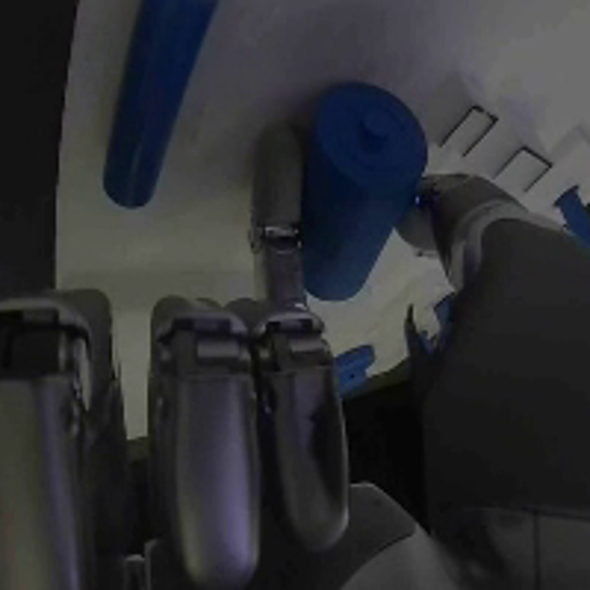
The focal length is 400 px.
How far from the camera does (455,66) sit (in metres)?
0.116

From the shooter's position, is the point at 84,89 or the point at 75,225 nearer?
the point at 84,89

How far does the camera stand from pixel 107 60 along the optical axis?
7.9 centimetres

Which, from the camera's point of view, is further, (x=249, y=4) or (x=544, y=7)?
(x=544, y=7)

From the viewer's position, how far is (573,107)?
158 millimetres

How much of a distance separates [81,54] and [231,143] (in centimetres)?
4.9

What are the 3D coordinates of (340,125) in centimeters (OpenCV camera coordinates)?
(1.1, -3.5, 9.8)

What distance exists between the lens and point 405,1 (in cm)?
9.1

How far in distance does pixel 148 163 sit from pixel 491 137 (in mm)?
119

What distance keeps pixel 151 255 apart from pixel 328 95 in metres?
0.079

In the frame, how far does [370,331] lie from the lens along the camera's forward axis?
318mm

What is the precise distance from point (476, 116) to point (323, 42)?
62mm

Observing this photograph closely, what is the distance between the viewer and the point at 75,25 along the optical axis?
71 millimetres

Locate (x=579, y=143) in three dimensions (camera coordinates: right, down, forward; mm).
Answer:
(158, -67, 177)

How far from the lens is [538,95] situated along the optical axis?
0.142 metres

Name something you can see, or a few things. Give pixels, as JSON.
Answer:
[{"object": "blue cylinder", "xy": [358, 178]}]

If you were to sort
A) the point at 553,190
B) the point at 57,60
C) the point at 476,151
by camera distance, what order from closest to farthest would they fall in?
the point at 57,60 → the point at 476,151 → the point at 553,190

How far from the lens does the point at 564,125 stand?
169 mm
